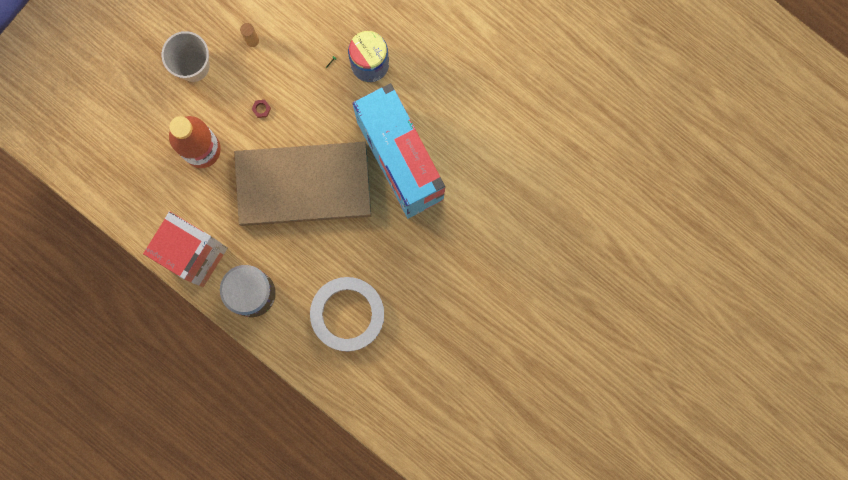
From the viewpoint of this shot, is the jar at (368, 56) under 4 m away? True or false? True
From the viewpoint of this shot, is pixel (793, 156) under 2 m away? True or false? False
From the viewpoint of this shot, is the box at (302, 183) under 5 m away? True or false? True
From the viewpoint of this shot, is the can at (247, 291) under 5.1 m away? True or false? True
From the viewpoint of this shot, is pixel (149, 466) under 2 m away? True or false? False
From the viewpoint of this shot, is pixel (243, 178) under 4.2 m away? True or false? True
